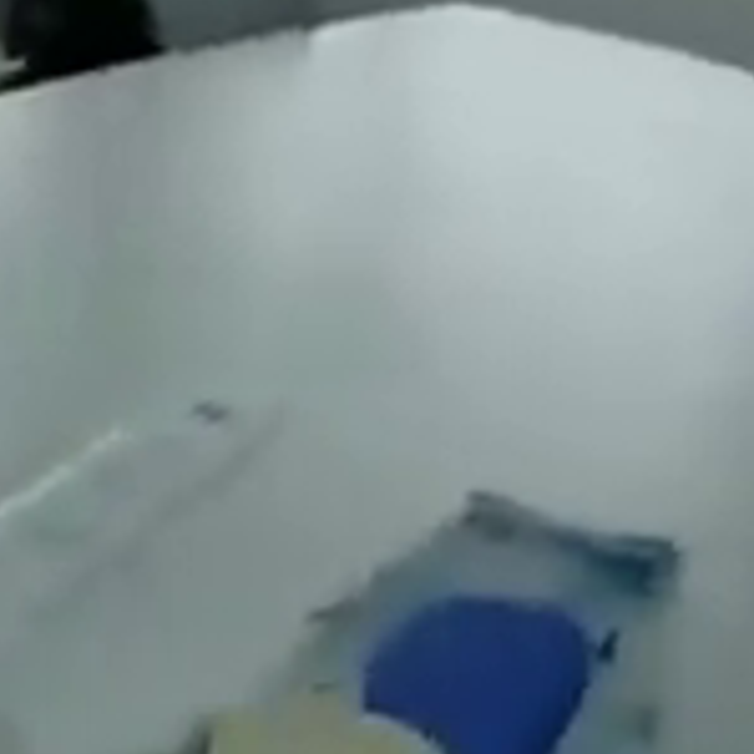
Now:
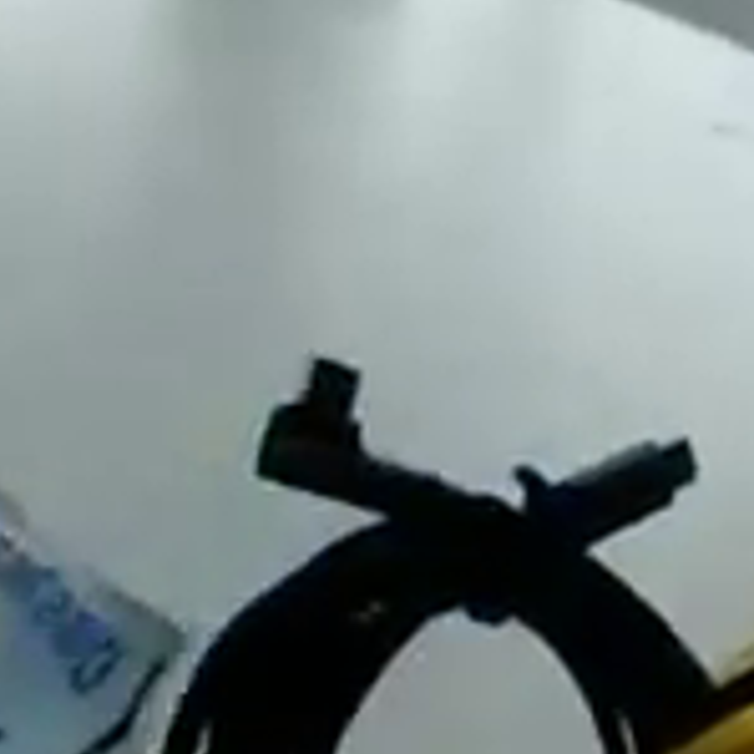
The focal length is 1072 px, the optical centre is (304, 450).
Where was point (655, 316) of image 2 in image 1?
[739, 300]
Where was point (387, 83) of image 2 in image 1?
[440, 149]
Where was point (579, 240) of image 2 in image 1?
[660, 254]
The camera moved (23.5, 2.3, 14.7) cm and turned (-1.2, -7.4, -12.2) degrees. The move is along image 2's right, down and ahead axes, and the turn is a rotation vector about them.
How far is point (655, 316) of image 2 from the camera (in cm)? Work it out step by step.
Match in image 1: (739, 300)
Lens distortion: too large to triangulate
Estimated depth ≈ 50.3 cm
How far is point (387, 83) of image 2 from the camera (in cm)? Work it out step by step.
Match in image 1: (440, 149)
Lens distortion: too large to triangulate
Estimated depth ≈ 74.7 cm
